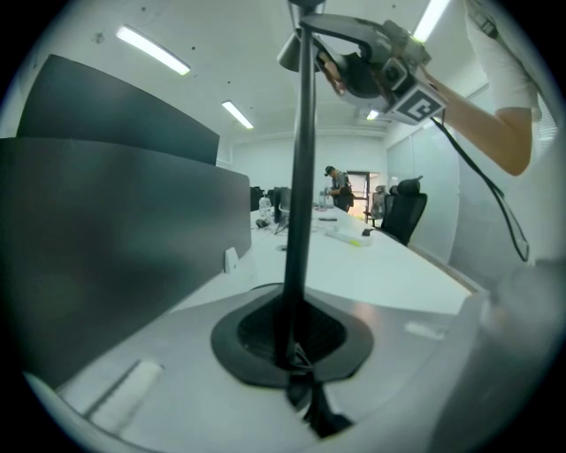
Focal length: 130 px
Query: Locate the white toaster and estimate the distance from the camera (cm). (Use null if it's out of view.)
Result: null
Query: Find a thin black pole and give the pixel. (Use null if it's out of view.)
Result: (303, 159)
